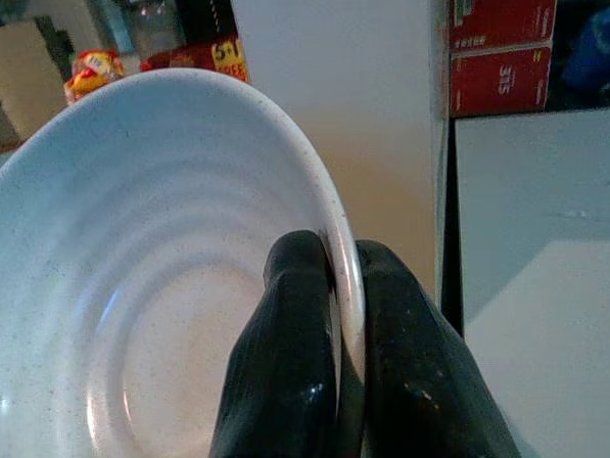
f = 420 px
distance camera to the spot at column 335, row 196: 8 centimeters
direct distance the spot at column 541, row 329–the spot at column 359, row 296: 25 centimeters
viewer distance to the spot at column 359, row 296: 7 centimeters
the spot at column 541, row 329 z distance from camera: 26 centimeters
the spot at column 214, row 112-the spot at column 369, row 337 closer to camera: the spot at column 369, row 337
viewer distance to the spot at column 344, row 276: 7 centimeters
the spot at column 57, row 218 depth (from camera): 15 centimeters
